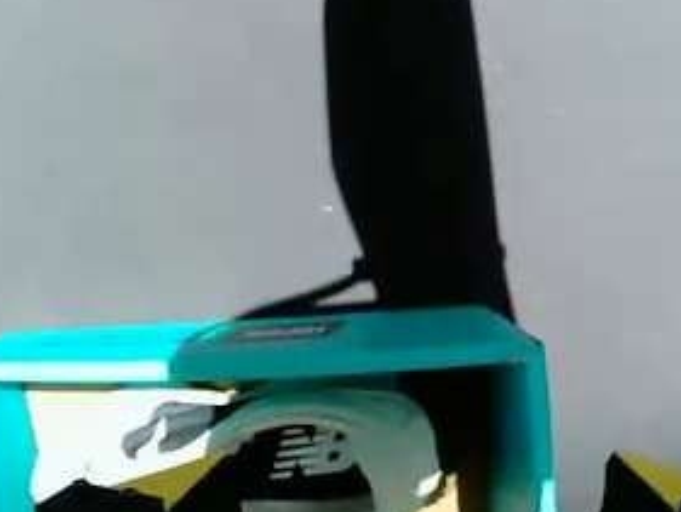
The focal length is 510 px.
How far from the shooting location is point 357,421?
22.2 centimetres

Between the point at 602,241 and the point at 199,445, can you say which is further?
the point at 602,241

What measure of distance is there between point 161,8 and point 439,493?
1.304 ft

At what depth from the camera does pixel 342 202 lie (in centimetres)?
31.9

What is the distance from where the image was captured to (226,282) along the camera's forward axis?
0.33 meters

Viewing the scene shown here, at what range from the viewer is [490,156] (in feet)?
1.00

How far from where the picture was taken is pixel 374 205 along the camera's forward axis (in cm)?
31.6

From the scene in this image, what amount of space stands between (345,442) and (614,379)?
17.8 cm

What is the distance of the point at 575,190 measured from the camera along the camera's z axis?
0.975ft

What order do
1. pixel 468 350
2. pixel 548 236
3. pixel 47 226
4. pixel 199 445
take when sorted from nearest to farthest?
pixel 468 350 → pixel 199 445 → pixel 548 236 → pixel 47 226

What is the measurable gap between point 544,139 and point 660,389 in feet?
0.61

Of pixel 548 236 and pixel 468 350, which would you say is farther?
pixel 548 236

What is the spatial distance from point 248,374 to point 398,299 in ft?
0.49

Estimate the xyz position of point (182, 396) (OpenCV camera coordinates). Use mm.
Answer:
(-97, 83, 293)

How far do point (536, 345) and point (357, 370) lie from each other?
0.06 metres

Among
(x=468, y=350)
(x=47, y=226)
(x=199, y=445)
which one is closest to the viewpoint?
(x=468, y=350)

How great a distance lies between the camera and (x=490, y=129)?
1.002ft

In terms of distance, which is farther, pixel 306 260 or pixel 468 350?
pixel 306 260

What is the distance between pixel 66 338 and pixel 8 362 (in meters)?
0.10

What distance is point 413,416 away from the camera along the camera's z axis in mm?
233

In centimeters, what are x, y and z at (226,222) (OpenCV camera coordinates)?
(-7.5, -2.2, 33.1)

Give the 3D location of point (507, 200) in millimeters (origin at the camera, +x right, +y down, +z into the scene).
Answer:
(103, -35, 304)

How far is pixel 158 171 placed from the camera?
33.9 centimetres
